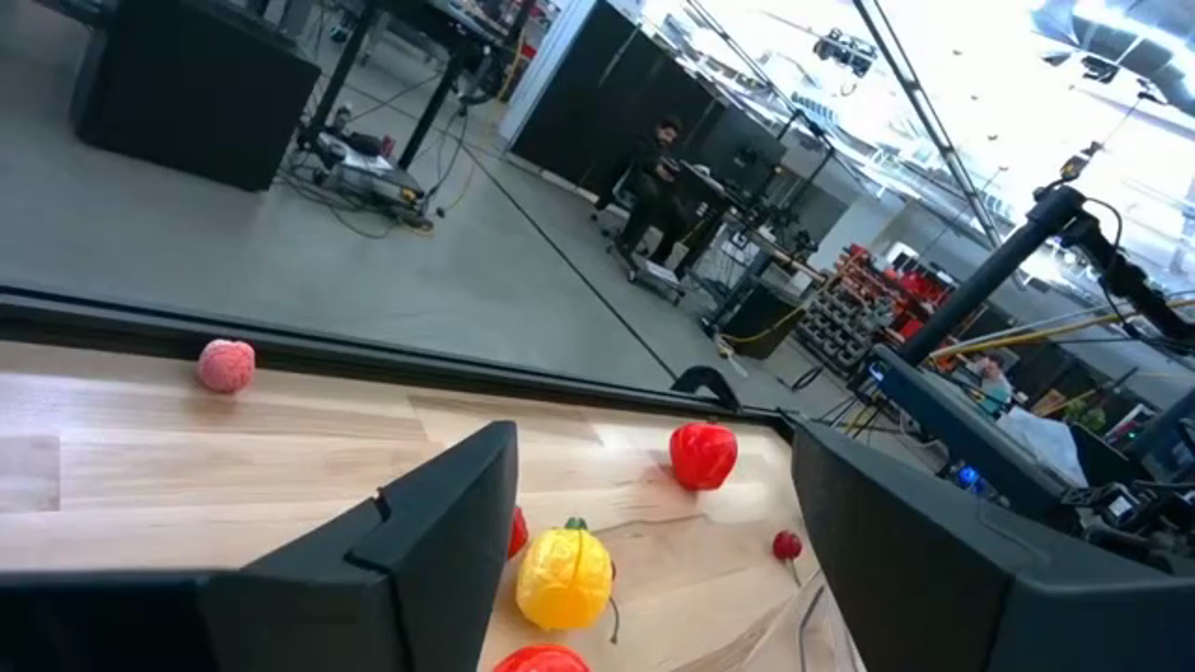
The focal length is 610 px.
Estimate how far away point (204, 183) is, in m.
2.270
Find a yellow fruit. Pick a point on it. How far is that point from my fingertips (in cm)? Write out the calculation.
Where the fingertips would meet: at (658, 448), depth ≈ 11.0 cm
Yellow fruit: at (566, 570), depth ≈ 28.1 cm
Forward = object depth - fingertip depth = 28.1 - 11.0 = 17.1 cm
Right of the fingertips ≈ -2.7 cm
Down from the fingertips ≈ 8.7 cm
Total distance = √(forward² + right² + down²) = √(17.1² + (-2.7)² + 8.7²) = 19.4 cm
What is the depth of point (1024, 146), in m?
3.878
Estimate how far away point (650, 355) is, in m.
3.388
